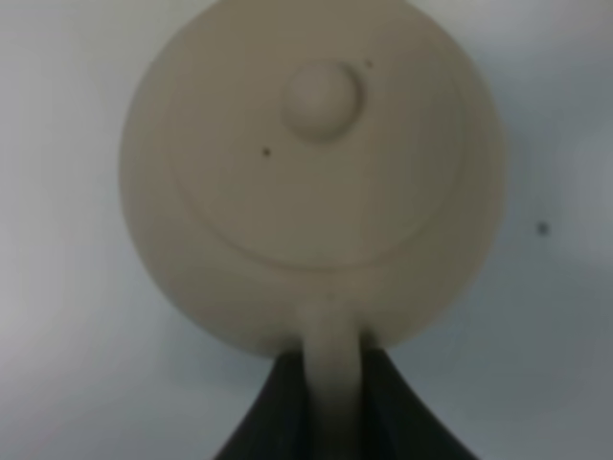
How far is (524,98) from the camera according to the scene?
0.724 ft

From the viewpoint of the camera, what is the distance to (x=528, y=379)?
216mm

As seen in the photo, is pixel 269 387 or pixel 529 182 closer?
pixel 269 387

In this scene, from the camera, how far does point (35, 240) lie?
0.20 metres

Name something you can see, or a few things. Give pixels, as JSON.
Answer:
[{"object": "knobbed lid", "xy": [324, 98]}]

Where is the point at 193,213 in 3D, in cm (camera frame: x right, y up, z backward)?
(-3.7, 0.6, -19.0)

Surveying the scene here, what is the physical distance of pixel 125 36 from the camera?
0.20 meters

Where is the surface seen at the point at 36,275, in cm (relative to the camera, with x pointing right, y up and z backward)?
(-9.4, -1.5, -20.3)

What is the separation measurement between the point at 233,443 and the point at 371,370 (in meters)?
0.03

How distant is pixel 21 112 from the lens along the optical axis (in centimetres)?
20.2

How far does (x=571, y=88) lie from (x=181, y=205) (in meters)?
0.15

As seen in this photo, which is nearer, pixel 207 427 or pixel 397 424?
pixel 397 424

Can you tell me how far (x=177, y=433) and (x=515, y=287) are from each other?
131 millimetres

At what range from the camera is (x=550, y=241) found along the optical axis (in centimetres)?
21.7

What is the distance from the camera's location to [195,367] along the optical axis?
0.675ft

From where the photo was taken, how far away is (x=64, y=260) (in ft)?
0.67

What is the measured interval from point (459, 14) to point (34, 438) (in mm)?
212
